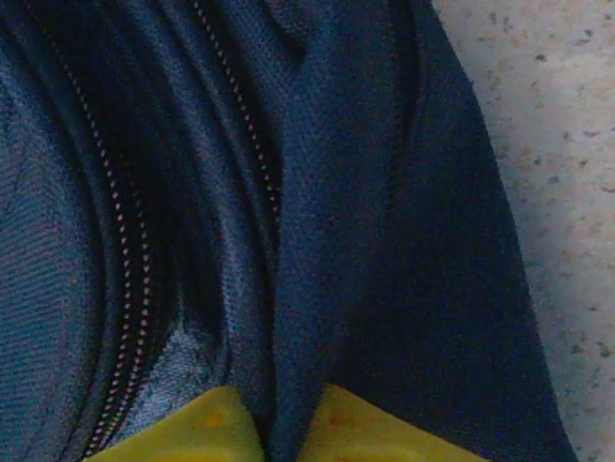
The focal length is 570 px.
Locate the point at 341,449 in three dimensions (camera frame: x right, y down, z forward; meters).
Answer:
(0.004, 0.027, 0.072)

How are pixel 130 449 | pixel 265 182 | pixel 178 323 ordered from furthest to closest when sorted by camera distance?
pixel 178 323 > pixel 265 182 > pixel 130 449

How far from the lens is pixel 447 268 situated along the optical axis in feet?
0.396

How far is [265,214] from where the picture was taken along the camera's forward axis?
9.9 centimetres

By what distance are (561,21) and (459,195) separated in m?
0.049

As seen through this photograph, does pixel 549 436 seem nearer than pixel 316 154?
No

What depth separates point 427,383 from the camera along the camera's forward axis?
11.7 cm

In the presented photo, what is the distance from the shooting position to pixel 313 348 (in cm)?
7.7

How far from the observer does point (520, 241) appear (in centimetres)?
14.1

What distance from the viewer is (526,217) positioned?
0.460ft

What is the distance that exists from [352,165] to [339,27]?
2.2 cm

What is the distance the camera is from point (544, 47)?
5.29 inches

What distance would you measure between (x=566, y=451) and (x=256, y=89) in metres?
0.102

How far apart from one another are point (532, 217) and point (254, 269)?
7.6cm

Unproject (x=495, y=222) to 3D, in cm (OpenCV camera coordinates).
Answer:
(4.0, -0.2, 12.6)

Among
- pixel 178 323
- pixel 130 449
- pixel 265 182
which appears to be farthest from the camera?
pixel 178 323

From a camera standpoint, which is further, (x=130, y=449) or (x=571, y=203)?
(x=571, y=203)

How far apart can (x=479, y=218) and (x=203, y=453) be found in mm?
78

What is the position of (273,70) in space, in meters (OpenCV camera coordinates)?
(-0.006, -0.028, 0.098)

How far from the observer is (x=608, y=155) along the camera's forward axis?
0.426 ft

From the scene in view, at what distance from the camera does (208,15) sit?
0.102 meters

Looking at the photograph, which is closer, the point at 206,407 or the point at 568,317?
the point at 206,407
